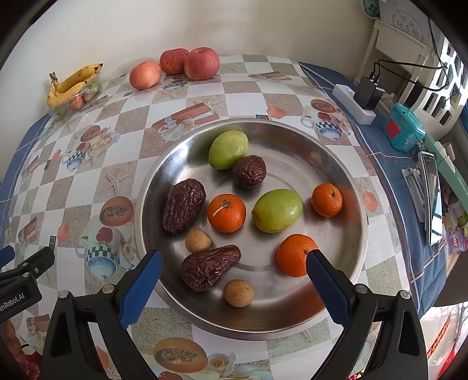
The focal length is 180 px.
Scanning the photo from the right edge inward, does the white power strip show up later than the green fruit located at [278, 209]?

no

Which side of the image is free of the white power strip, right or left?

left

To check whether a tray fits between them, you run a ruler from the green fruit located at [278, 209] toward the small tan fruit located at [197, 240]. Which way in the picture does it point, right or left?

left

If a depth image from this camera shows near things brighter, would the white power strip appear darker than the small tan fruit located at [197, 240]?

yes

